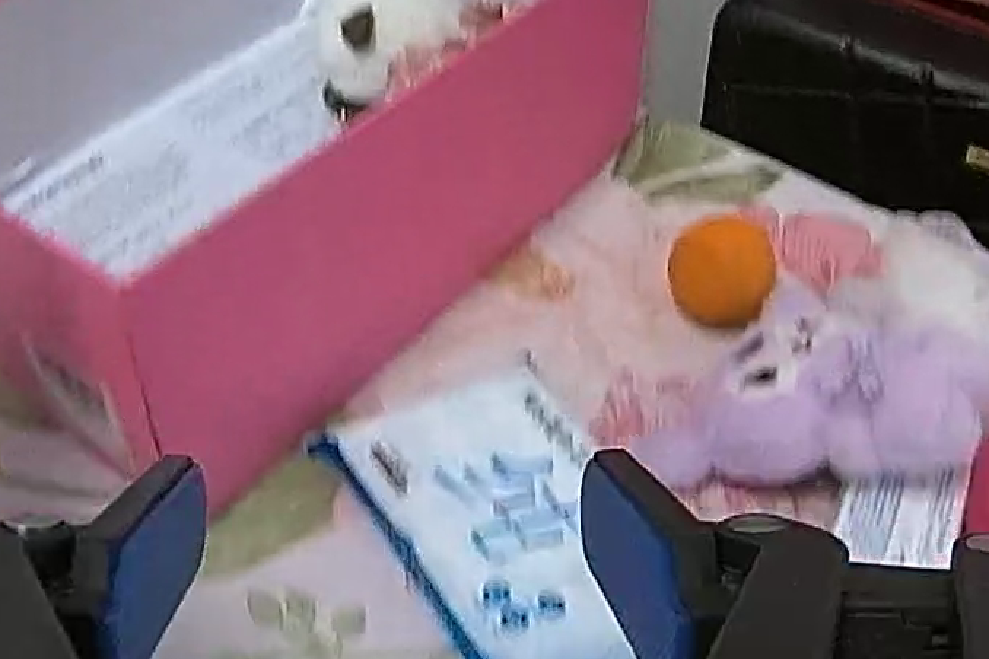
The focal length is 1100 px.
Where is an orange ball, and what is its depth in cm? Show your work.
Pixel: (724, 270)
Edge pixels: (722, 215), (722, 330)
Span in pixels = 330 - 215 = 115 px
Real span ≈ 4.3 cm
Distance = focal length × real span / span in pixels = 1100 × 4.3 / 115 = 41.1 cm
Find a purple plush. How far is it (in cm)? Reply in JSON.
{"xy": [855, 398], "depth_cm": 30.5}
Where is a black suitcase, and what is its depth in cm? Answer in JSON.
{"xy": [906, 107], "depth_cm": 82.2}
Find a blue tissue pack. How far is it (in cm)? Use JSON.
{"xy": [490, 559], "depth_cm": 30.2}
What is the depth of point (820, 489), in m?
0.340
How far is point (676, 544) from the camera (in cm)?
10.5
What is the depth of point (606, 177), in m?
0.479
